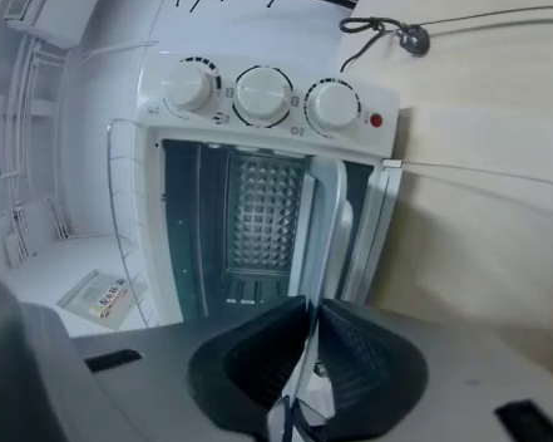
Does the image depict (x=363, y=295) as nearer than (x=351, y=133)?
No

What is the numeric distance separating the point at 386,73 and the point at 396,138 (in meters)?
0.115

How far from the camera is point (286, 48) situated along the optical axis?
110.3cm

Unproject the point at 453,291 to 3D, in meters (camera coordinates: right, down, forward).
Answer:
(0.129, 0.058, 0.101)

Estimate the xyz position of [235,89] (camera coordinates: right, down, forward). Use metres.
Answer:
(-0.039, -0.110, 0.140)

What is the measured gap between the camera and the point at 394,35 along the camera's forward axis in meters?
0.162

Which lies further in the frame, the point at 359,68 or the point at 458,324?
the point at 359,68

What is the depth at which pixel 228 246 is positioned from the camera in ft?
1.518

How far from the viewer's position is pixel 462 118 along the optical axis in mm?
92

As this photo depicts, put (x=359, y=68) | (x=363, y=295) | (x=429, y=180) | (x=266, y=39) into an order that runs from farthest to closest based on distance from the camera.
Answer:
(x=266, y=39) → (x=359, y=68) → (x=363, y=295) → (x=429, y=180)

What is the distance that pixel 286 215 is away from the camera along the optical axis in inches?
17.09

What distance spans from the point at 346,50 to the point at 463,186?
0.470 m

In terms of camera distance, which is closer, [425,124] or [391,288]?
[425,124]

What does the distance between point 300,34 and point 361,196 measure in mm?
1654

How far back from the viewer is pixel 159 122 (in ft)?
0.483

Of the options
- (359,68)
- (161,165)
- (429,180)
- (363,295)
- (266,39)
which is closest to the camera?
(429,180)

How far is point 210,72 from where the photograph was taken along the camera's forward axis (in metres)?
0.132

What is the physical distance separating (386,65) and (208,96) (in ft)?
0.822

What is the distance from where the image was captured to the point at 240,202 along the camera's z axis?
42.7 cm

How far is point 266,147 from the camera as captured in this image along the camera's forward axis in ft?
0.556

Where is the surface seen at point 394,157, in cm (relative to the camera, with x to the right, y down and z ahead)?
(13.5, -7.3, 18.3)

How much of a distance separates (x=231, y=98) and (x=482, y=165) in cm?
20.3

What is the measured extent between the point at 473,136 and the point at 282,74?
0.535ft
